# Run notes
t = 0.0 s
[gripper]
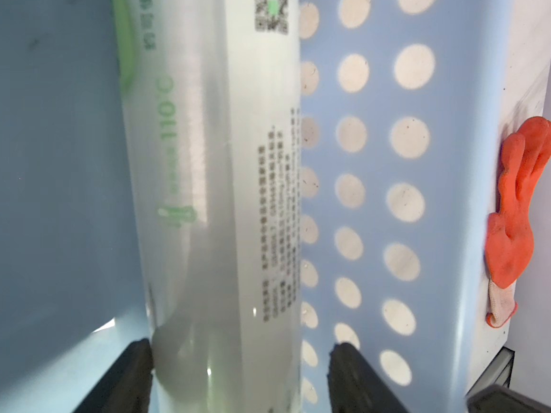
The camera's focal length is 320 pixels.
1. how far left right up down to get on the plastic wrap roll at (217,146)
Left by 0.006m and up by 0.063m
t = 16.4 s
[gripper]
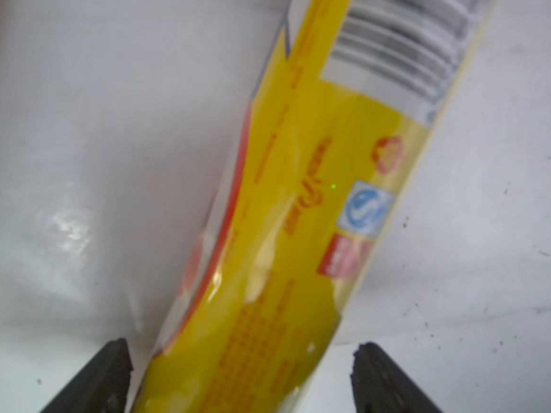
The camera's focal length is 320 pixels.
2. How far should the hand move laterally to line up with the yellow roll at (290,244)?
Right by 0.008m
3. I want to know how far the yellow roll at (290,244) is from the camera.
0.060m
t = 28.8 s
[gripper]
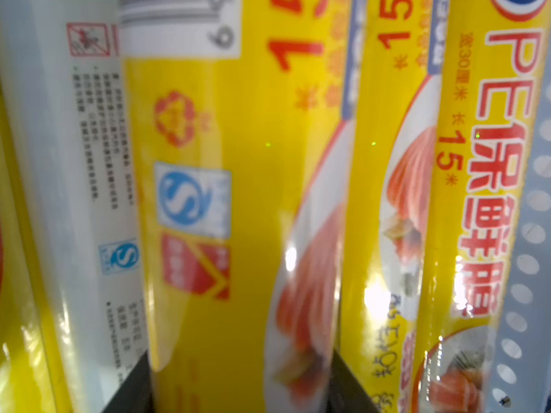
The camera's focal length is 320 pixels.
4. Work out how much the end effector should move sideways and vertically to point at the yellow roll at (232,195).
Left by 0.002m and up by 0.062m
